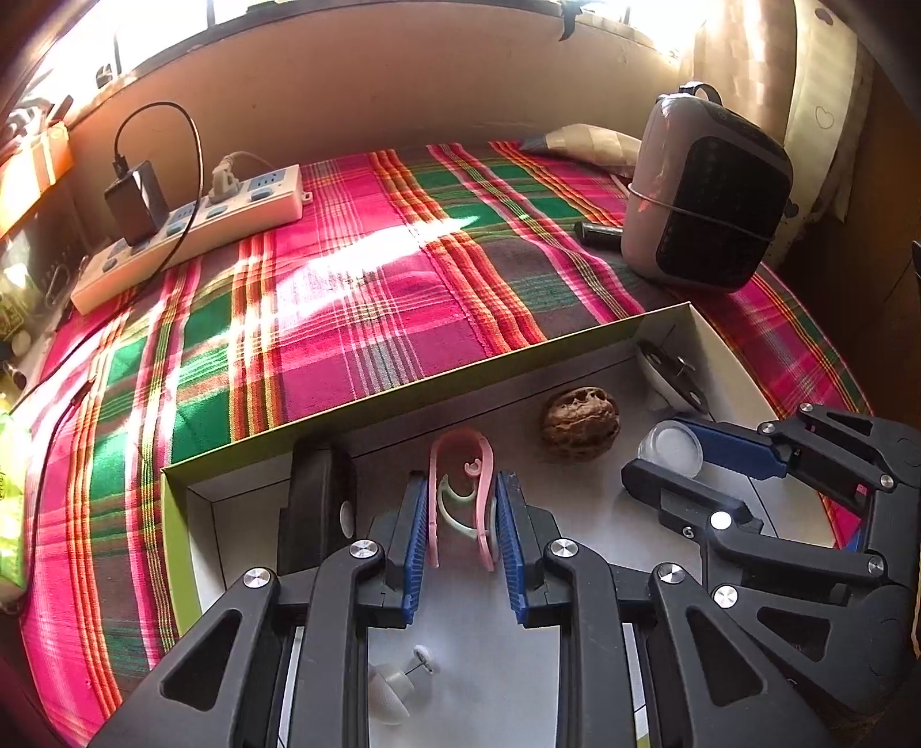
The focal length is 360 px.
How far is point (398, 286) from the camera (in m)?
0.190
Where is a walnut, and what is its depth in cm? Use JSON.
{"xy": [580, 424], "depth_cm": 12.0}
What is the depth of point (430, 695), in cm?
8.7
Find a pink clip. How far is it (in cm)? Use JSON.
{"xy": [465, 442], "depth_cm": 12.2}
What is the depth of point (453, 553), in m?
0.116
